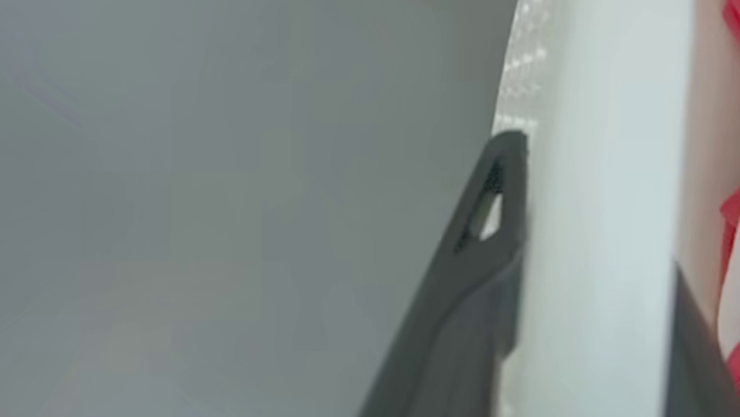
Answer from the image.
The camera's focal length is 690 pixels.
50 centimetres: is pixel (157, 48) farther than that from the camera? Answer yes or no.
no
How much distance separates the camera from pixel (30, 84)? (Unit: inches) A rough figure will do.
11
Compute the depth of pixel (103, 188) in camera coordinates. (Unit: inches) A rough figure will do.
11
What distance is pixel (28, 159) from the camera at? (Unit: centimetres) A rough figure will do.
29
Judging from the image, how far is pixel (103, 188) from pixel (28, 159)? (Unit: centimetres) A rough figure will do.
4
